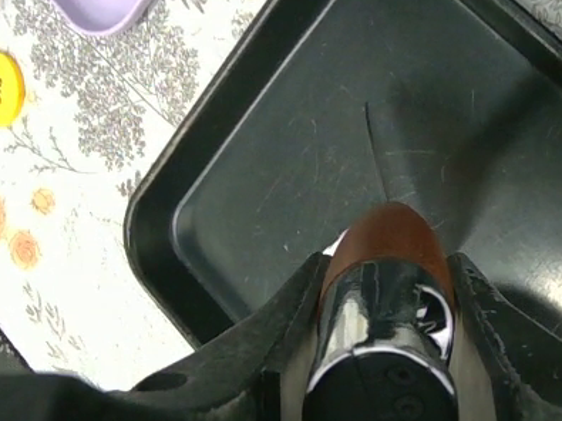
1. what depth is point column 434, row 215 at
I'd say 293 millimetres.
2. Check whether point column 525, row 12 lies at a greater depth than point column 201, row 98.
no
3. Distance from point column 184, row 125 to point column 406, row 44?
Estimated: 129 millimetres.
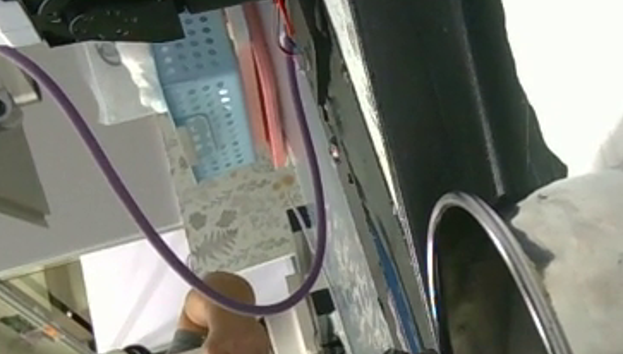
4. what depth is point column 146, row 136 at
I'd say 2575 millimetres.
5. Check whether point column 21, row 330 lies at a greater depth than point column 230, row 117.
yes
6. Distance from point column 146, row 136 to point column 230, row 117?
Estimated: 1735 millimetres.
